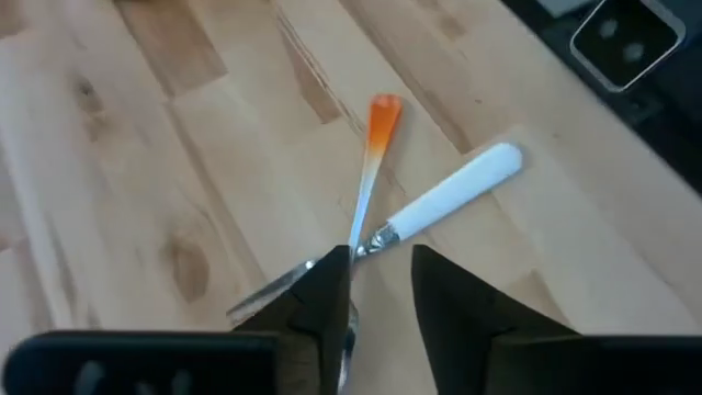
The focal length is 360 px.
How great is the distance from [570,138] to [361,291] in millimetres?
148

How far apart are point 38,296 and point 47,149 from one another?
0.276 feet

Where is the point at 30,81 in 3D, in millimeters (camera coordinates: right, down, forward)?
(-200, -74, 218)

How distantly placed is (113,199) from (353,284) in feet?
0.45

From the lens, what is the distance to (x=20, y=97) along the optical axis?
21.4 cm

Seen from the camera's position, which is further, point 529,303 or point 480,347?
point 529,303

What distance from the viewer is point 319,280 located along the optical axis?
0.08 metres

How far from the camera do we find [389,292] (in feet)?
0.57

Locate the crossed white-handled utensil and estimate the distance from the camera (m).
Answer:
[456, 198], 0.185 m

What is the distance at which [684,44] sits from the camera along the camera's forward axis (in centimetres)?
16.8

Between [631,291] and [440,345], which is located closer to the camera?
[440,345]

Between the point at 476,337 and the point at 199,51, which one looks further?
the point at 199,51

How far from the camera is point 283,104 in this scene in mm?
212

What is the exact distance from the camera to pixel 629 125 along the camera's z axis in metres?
0.21

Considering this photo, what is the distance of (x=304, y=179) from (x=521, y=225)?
11.7 cm

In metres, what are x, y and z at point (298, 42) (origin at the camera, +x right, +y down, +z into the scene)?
(-0.035, -0.102, 0.228)

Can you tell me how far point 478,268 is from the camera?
0.18m

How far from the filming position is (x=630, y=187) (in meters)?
0.19
